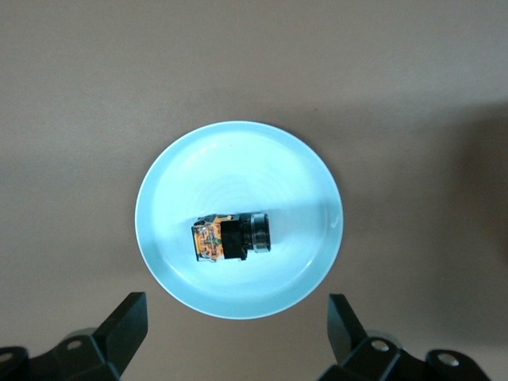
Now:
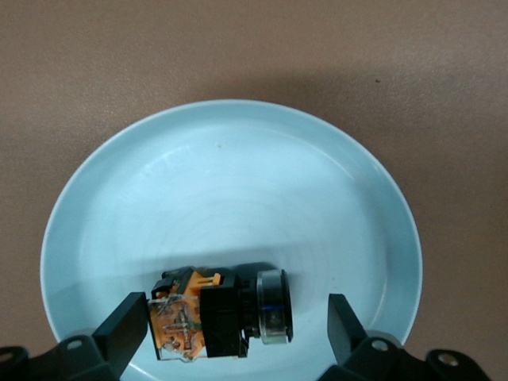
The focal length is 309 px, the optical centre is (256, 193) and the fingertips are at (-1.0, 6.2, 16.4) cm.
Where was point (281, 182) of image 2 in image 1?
[265, 165]
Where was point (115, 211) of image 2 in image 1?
[173, 181]
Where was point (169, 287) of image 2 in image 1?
[203, 221]
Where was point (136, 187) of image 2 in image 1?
[184, 168]
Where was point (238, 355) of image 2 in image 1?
[241, 258]
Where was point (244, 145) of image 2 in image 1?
[245, 145]
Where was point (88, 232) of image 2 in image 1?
[158, 193]
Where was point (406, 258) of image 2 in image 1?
[334, 208]
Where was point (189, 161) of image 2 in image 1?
[214, 154]
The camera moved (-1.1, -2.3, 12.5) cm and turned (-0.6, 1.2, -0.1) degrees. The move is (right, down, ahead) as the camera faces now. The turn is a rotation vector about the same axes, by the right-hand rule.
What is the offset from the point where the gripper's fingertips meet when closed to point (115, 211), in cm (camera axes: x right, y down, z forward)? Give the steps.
Same point in image 1: (173, 181)
Lens distortion: small
Without the rotation = (173, 181) rotated by (0.6, -1.2, 0.1) degrees = (166, 178)
Parallax in x = 166 - 115 = 51 px
Pixels from centre = 166 - 256 = -90 px
Depth = (focal length × move right - pixels from centre × move ahead) / parallax = (309 × (-1.1) - (-90) × 12.5) / 51 = (-339.9 - (-1125)) / 51 = 785.1 / 51 = 15.4 cm
Right of the camera = (x - centre x) × depth / focal length = (115 - 256) × 15.4 / 309 = -7.0 cm
Down from the camera = (y - centre y) × depth / focal length = (211 - 193) × 15.4 / 309 = 0.9 cm
From the fingertips = (right, down, depth) - fingertips = (-7.0, 0.9, 15.4) - (-1.0, 6.2, 16.4) = (-6.0, -5.3, -1.0) cm
Would the fingertips close on that exact spot? no
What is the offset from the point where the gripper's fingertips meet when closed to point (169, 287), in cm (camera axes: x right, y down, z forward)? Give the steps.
Same point in image 1: (203, 221)
Lens distortion: small
Without the rotation = (203, 221) rotated by (0.6, -1.2, 0.1) degrees = (196, 218)
Parallax in y = 218 - 287 = -69 px
Pixels from centre = 218 - 193 = 25 px
Depth = (focal length × move down - pixels from centre × move ahead) / parallax = (309 × (-2.3) - 25 × 12.5) / (-69) = (-710.7 - 312.5) / (-69) = -1023.2 / (-69) = 14.8 cm
Right of the camera = (x - centre x) × depth / focal length = (169 - 256) × 14.8 / 309 = -4.2 cm
Down from the camera = (y - centre y) × depth / focal length = (287 - 193) × 14.8 / 309 = 4.5 cm
From the fingertips = (right, down, depth) - fingertips = (-4.2, 4.5, 14.8) - (-1.0, 6.2, 16.4) = (-3.2, -1.7, -1.6) cm
Would the fingertips close on that exact spot? no
